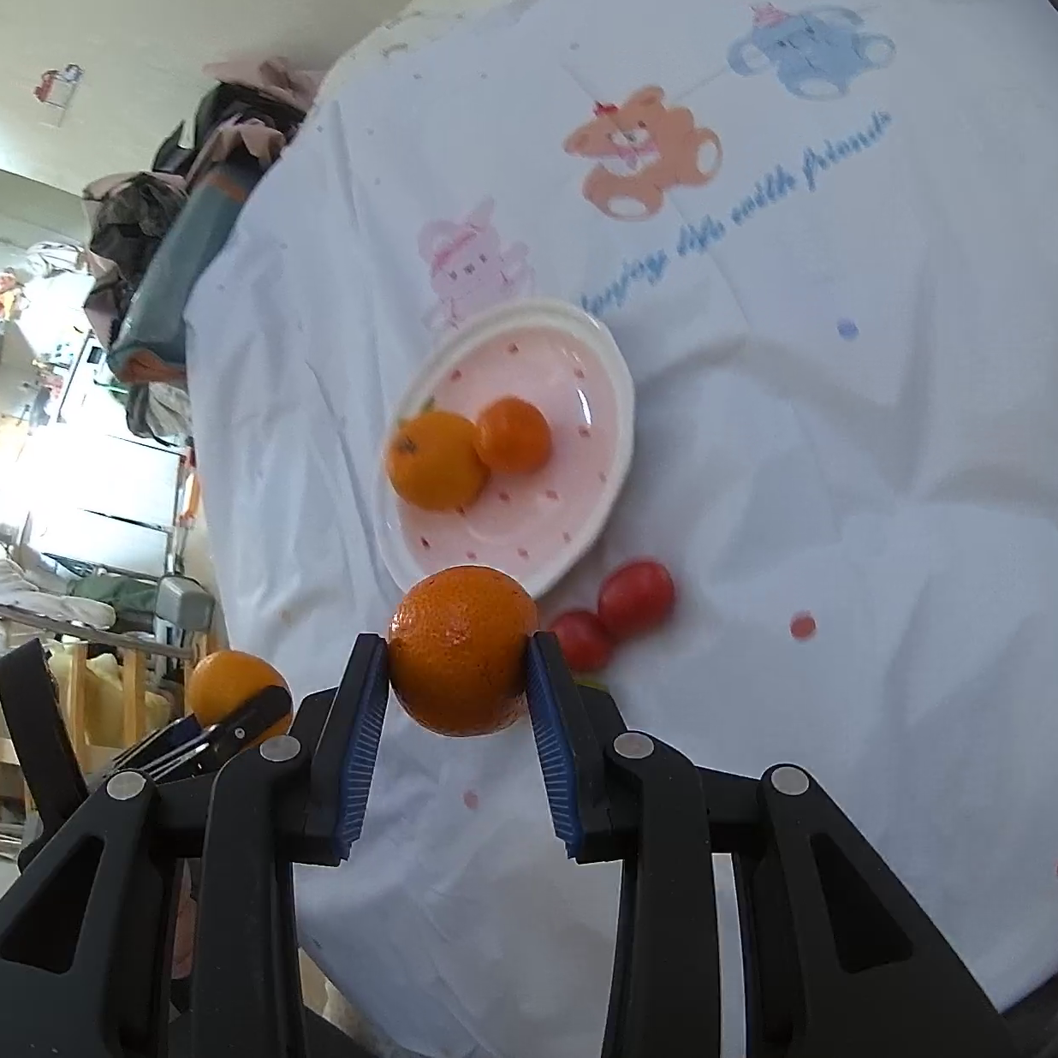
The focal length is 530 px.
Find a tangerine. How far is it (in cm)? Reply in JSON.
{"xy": [460, 627], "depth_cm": 11.7}
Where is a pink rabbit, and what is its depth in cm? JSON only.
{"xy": [475, 275], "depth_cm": 38.0}
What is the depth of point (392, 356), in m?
0.420
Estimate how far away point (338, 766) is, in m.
0.075
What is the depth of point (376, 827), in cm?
29.3
